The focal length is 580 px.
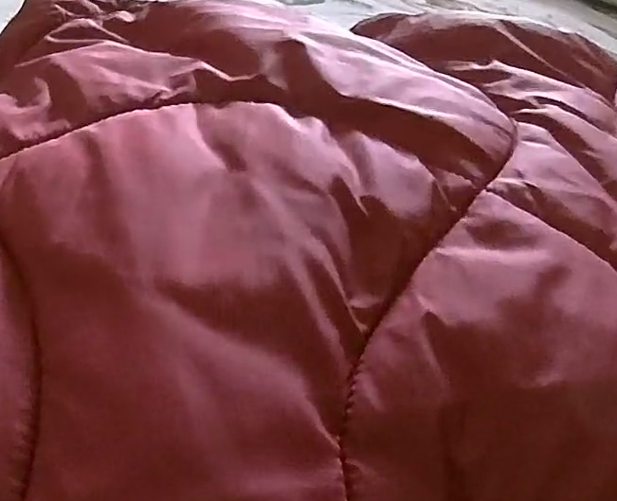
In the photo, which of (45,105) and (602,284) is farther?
(45,105)

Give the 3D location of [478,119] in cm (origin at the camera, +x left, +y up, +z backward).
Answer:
(-5.3, 4.3, -17.7)

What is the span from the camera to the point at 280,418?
0.093 meters

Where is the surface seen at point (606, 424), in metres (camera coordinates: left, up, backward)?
(-0.058, -0.028, -0.098)

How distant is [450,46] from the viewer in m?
0.243

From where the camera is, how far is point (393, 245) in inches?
5.03

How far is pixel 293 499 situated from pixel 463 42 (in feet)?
0.717

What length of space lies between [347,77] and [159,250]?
0.094 meters

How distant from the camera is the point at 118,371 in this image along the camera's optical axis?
0.094 metres

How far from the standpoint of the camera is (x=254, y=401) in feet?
0.309

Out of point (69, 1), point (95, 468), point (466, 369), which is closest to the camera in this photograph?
point (95, 468)

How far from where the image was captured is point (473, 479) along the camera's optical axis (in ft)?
0.306

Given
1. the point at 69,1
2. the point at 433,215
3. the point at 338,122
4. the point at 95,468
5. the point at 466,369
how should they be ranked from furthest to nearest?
the point at 69,1, the point at 338,122, the point at 433,215, the point at 466,369, the point at 95,468

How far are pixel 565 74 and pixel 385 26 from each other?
0.084 metres

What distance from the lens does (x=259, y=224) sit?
0.403ft

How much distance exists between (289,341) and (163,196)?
0.152 ft

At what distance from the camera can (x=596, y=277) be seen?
0.412 feet

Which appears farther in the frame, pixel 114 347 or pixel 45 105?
pixel 45 105

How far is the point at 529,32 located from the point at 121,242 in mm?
222

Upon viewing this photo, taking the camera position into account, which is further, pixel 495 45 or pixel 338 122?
pixel 495 45

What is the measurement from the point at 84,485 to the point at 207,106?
0.117m

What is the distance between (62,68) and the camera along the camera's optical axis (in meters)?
0.187

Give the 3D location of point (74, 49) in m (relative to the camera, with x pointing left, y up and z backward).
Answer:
(0.083, 0.082, -0.205)
